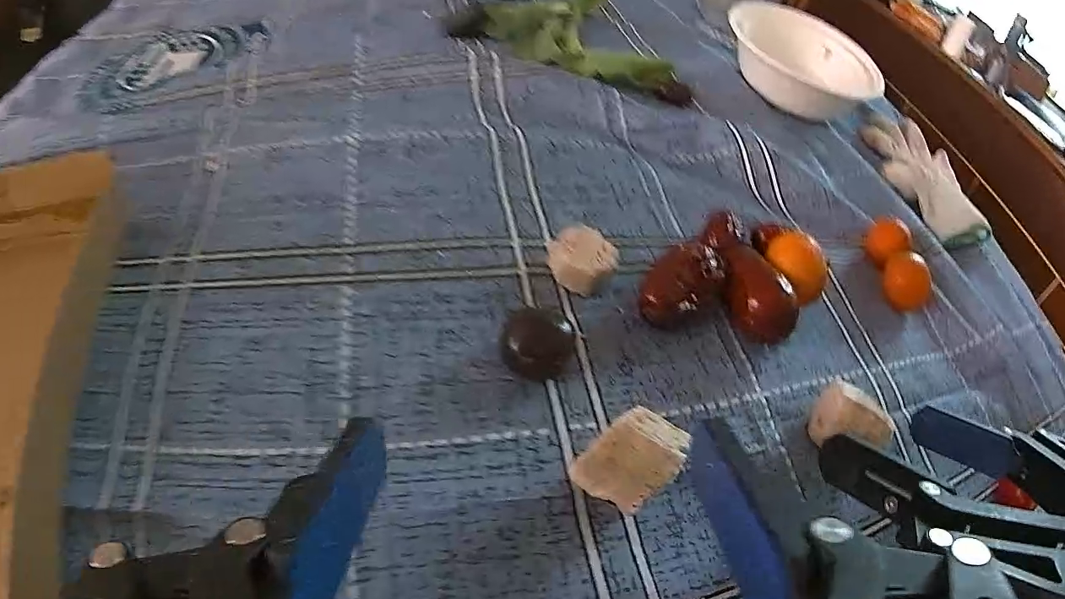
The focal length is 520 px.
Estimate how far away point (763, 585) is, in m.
0.067
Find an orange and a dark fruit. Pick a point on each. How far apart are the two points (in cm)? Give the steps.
Orange: at (791, 253), depth ≈ 21.6 cm
Dark fruit: at (683, 280), depth ≈ 20.1 cm
Difference in the image plane ≈ 5.9 cm
Depth difference = 21.6 − 20.1 = 1.5 cm
Straight-line distance = √(difference in the image plane² + depth difference²) = √(5.9² + 1.5²) = 6.1 cm
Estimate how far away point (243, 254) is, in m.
0.192
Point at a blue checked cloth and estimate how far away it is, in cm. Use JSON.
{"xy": [350, 184], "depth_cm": 22.9}
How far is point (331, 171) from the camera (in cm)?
23.2
